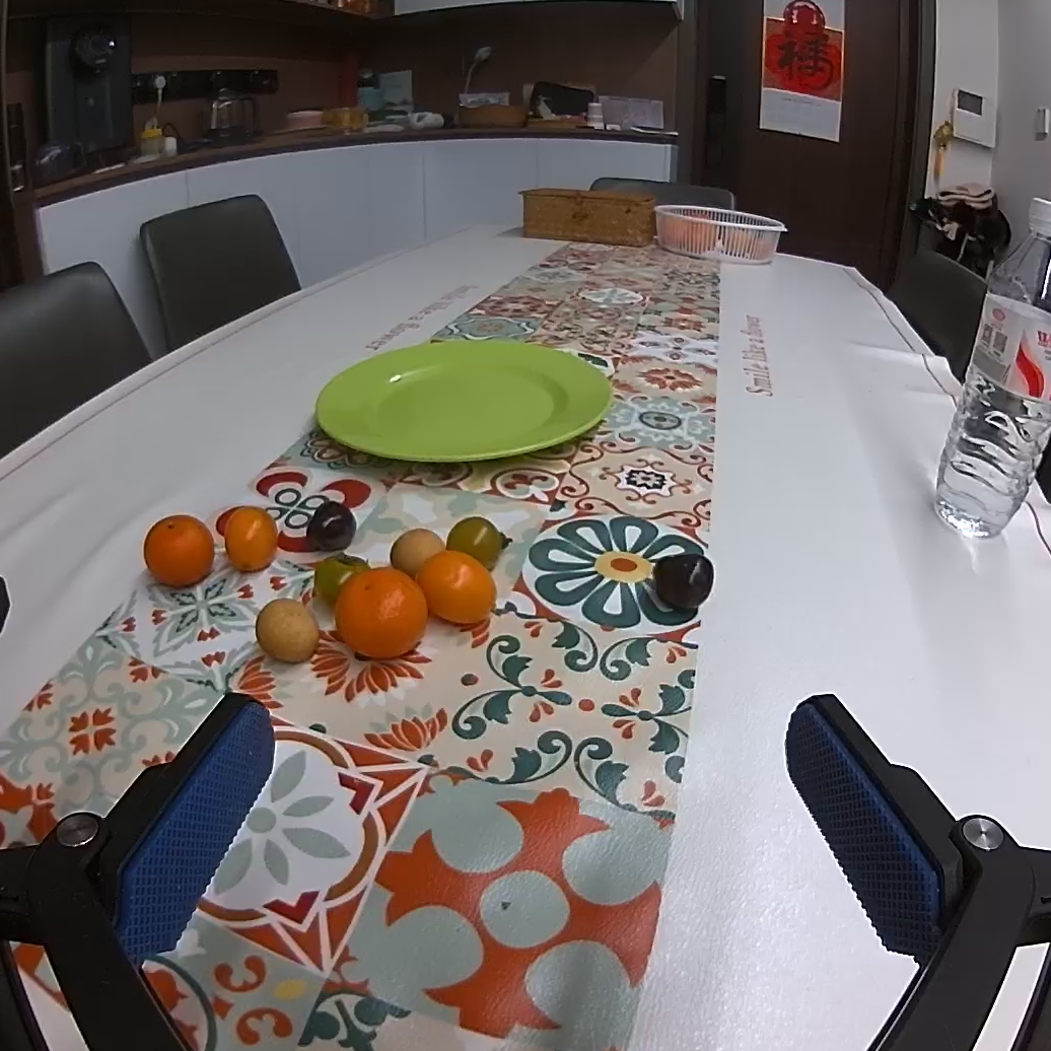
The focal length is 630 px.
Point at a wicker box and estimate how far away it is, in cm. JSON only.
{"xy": [552, 212], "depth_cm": 113.9}
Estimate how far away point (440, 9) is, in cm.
167.6
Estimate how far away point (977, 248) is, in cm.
160.5
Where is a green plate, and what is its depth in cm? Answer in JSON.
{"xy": [457, 401], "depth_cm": 47.5}
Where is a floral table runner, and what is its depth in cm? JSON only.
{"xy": [417, 940], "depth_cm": 16.0}
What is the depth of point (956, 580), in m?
0.31
